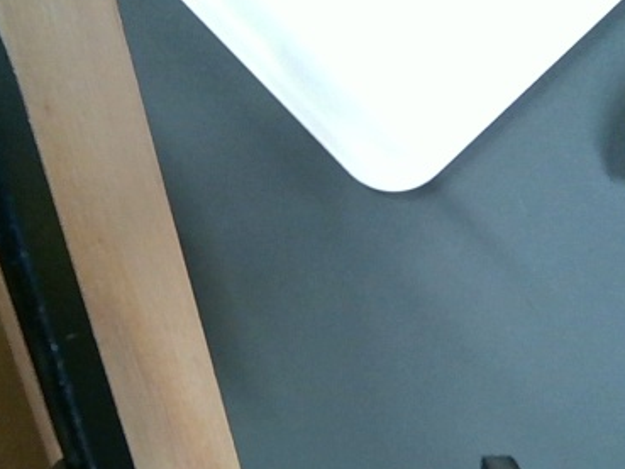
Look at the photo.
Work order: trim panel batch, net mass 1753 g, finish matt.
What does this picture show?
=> A close view of a smooth grey surface with a white object's rounded corner at the top and a strip of light wood along the left side.
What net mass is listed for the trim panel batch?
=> 1753 g
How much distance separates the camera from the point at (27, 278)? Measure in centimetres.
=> 11.5
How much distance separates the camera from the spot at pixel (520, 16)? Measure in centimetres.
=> 32.5
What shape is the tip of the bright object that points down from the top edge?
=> A rounded corner
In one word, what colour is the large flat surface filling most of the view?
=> Grey
